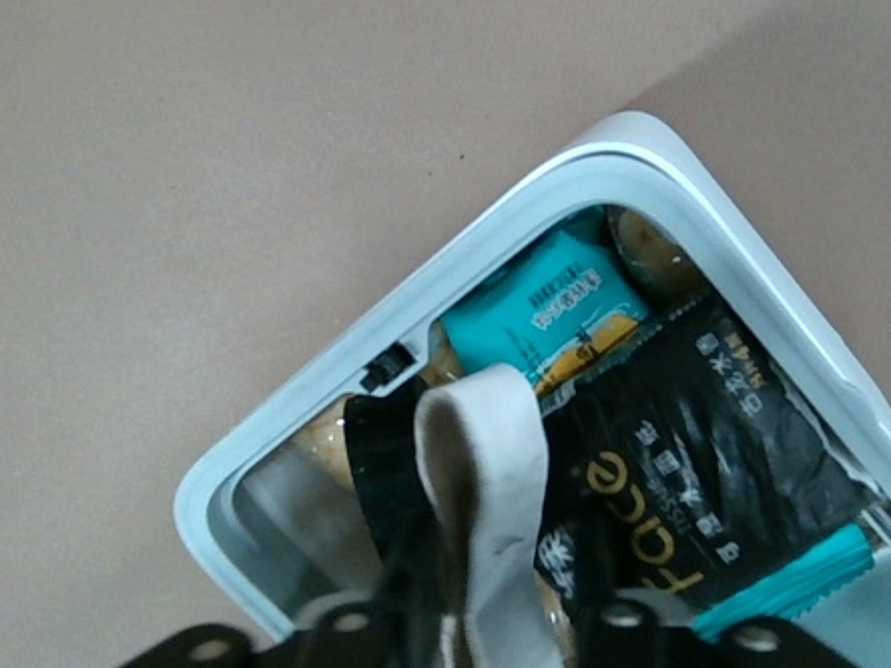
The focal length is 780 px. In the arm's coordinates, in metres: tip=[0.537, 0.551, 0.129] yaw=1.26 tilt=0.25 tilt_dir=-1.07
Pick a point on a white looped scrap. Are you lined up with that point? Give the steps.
White looped scrap: pixel (494, 520)
Where the gripper would land: (505, 554)
Gap right in the image ≈ 0.001 m
Gap up in the image ≈ 0.016 m
Image right, in the arm's axes = (cos(yaw), sin(yaw)) = (cos(1.26), sin(1.26)) = (0.306, 0.952)
Image up, in the arm's axes = (-sin(yaw), cos(yaw)) = (-0.952, 0.306)
Move = gap right × image right + gap up × image up = 0.001 × (0.306, 0.952) + 0.016 × (-0.952, 0.306) = (-0.015, 0.006) m
Target = tip + move = (0.537, 0.551) + (-0.015, 0.006) = (0.522, 0.557) m
Distance to move = √((-0.015)² + 0.006²) = 0.016 m
Lined up (within 0.02 m)? 0.016 < 0.02, so yes
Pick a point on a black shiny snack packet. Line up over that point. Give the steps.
Black shiny snack packet: pixel (713, 480)
Where the gripper would land: (505, 554)
Gap right in the image ≈ 0.043 m
Gap up in the image ≈ 0.014 m
Image right, in the arm's axes = (cos(yaw), sin(yaw)) = (cos(1.26), sin(1.26)) = (0.306, 0.952)
Image up, in the arm's axes = (-sin(yaw), cos(yaw)) = (-0.952, 0.306)
Move = gap right × image right + gap up × image up = 0.043 × (0.306, 0.952) + 0.014 × (-0.952, 0.306) = (0.000, 0.045) m
Target = tip + move = (0.537, 0.551) + (0.000, 0.045) = (0.537, 0.596) m
Distance to move = √(0.000² + 0.045²) = 0.045 m
Lined up before the move (within 0.02 m)? 0.045 ≥ 0.02, so no
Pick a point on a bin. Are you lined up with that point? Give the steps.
Bin: pixel (613, 153)
Where the gripper would land: (505, 554)
Gap right in the image ≈ 0.021 m
Gap up in the image ≈ 0.084 m
Image right, in the arm's axes = (cos(yaw), sin(yaw)) = (cos(1.26), sin(1.26)) = (0.306, 0.952)
Image up, in the arm's axes = (-sin(yaw), cos(yaw)) = (-0.952, 0.306)
Move = gap right × image right + gap up × image up = 0.021 × (0.306, 0.952) + 0.084 × (-0.952, 0.306) = (-0.074, 0.046) m
Target = tip + move = (0.537, 0.551) + (-0.074, 0.046) = (0.463, 0.597) m
Distance to move = √((-0.074)² + 0.046²) = 0.087 m
Lined up (within 0.02 m)? 0.087 ≥ 0.02, so no
